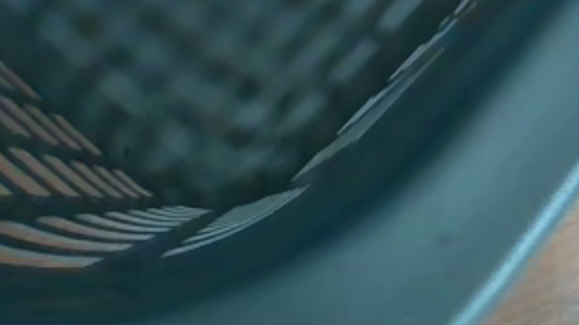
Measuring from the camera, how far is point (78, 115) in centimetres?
31.9

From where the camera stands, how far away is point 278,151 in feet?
1.040

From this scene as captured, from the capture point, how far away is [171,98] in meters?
0.320

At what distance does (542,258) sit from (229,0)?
213 millimetres

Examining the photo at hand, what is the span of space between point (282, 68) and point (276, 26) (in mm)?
21

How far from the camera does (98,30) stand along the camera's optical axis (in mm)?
325

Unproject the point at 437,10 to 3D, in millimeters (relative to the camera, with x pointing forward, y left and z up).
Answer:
(329, -77, 79)

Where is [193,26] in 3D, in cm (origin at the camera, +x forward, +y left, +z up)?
(32.6, 4.5, 6.6)

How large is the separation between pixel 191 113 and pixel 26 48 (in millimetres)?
80

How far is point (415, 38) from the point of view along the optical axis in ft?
1.070

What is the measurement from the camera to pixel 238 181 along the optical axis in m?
0.315

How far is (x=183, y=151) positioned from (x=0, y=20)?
103mm

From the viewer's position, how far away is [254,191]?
1.029ft

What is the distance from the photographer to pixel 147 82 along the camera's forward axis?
0.322 m

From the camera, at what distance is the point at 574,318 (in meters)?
0.331

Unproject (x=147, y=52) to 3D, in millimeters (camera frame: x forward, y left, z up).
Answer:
(324, 66, 52)

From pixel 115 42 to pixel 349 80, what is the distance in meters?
0.112
